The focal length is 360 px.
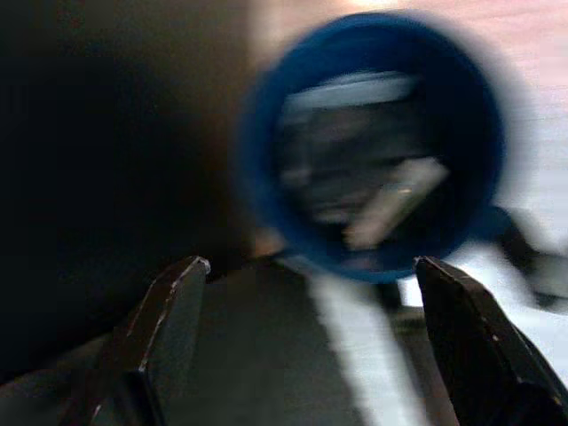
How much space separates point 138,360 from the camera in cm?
6.6

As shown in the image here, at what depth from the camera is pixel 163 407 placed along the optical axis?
7.7 cm

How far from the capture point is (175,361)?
0.08 m

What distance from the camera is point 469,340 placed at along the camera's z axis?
0.260 feet

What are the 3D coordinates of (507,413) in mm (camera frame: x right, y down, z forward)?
(43, 39, 70)

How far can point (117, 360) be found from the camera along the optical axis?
67 mm

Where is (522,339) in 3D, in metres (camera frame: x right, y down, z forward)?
(0.048, 0.026, 0.074)

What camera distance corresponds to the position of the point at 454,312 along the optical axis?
0.284 feet

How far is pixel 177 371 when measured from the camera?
8.5 centimetres

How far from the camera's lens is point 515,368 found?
0.07m

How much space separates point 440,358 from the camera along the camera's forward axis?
96mm
